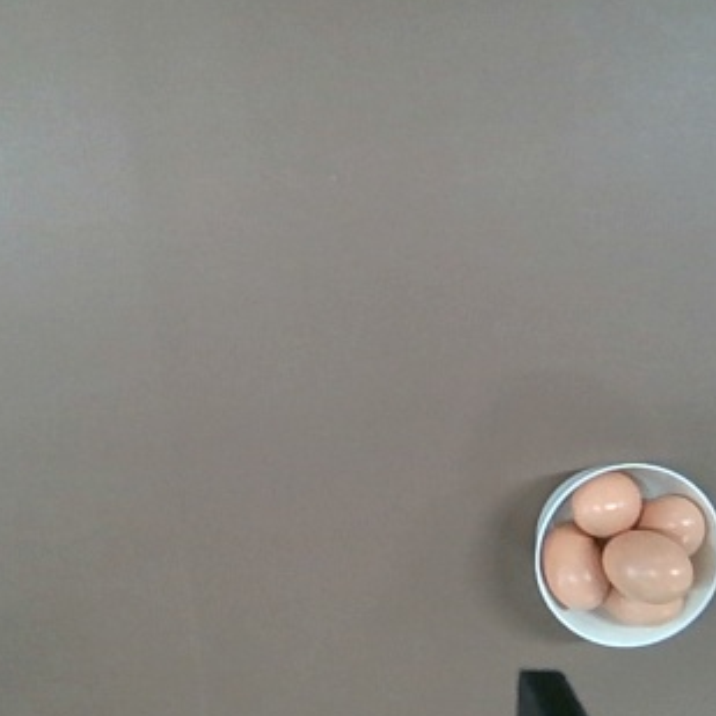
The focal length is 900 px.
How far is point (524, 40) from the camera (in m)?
0.560
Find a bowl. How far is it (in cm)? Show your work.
Location: (656, 480)
Endpoints: (630, 464), (630, 647)
Apparent span = 647 - 464 = 183 px
Actual span ≈ 11.5 cm
Depth = focal length * actual span / apparent span = 900 * 11.5 / 183 = 56.6 cm
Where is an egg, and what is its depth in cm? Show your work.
Location: (647, 566)
Endpoints: (605, 567), (691, 567)
Apparent span = 691 - 605 = 86 px
Actual span ≈ 5.0 cm
Depth = focal length * actual span / apparent span = 900 * 5.0 / 86 = 52.3 cm
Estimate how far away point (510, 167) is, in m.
0.570
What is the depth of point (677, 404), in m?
0.589
